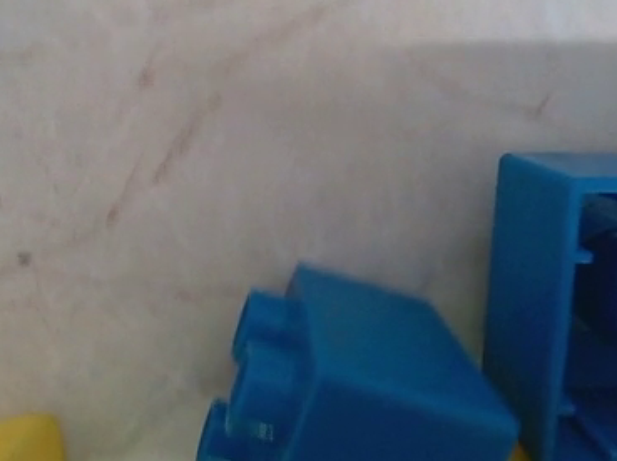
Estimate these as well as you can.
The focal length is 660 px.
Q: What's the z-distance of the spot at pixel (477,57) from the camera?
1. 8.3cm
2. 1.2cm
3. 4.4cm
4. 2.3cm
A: 1
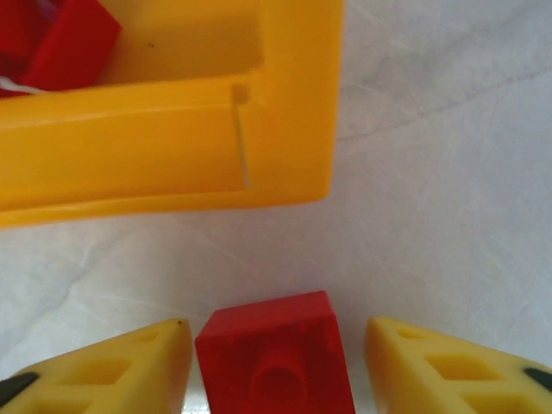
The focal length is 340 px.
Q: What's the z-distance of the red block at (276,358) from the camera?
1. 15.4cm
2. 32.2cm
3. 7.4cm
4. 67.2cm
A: 3
